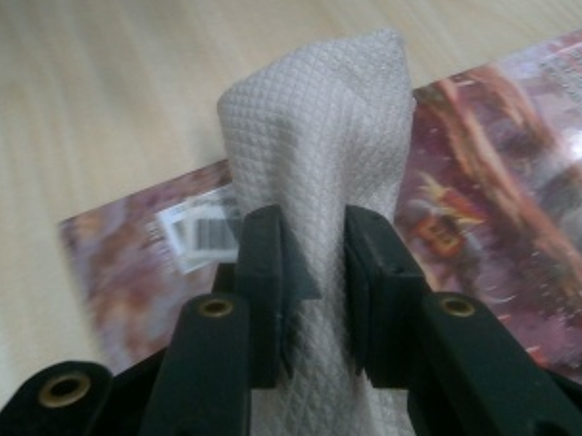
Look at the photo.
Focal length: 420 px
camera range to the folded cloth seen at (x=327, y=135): 3.3 in
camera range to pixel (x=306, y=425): 2.9 in
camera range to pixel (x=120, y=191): 4.9 in
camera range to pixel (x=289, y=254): 3.2 in
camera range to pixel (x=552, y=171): 5.6 in
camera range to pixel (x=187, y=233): 4.5 in
